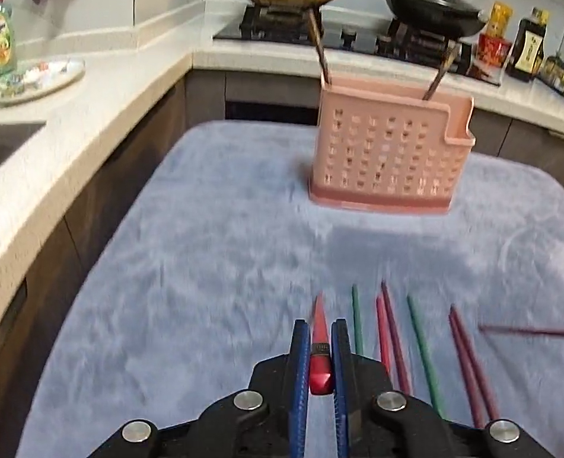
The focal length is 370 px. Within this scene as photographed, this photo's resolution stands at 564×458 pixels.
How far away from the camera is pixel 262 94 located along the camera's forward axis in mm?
788

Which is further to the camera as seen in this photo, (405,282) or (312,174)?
(312,174)

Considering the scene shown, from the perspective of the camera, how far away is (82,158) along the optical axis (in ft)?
1.225

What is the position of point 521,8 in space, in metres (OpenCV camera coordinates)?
(0.898, -0.874, 0.998)

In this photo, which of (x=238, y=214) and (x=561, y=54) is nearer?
(x=238, y=214)

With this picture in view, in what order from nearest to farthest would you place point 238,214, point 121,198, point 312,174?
point 238,214 → point 312,174 → point 121,198

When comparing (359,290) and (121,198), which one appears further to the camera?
(121,198)

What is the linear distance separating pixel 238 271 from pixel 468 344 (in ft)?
0.745

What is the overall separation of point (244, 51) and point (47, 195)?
55.7cm

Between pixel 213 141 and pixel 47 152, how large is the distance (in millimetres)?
251

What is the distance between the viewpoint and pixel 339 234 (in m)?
0.397

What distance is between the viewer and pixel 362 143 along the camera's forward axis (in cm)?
37.9

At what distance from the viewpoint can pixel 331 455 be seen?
0.220 meters

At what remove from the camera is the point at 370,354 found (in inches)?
11.22

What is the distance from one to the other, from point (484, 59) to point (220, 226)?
3.787 ft

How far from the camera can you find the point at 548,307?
319 millimetres

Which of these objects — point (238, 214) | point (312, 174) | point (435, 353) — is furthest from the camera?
point (312, 174)

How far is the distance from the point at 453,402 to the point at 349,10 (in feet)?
4.185

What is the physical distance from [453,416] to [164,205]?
372mm

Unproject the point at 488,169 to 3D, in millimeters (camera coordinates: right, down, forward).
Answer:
(346, -102, 539)

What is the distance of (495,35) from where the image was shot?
104.6 centimetres

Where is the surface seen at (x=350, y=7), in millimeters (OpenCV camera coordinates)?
(224, -792, 1117)

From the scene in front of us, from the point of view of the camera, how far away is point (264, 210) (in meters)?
0.420
